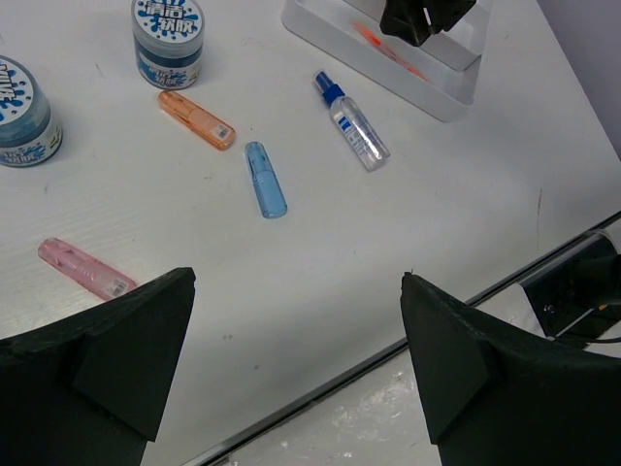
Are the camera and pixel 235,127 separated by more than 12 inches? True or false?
true
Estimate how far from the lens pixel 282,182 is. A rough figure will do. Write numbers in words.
sixteen inches
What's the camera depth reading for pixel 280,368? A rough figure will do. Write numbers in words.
fifteen inches
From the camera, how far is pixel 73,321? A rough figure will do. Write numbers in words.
four inches
